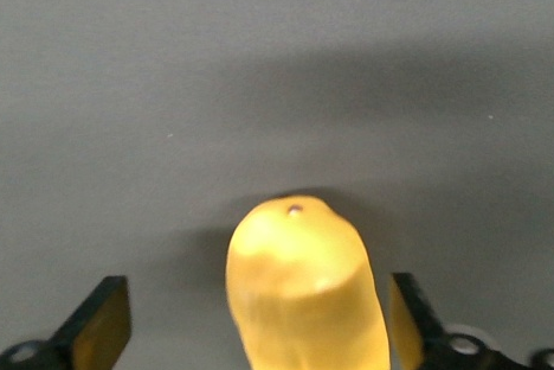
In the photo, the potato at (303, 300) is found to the right of the gripper.
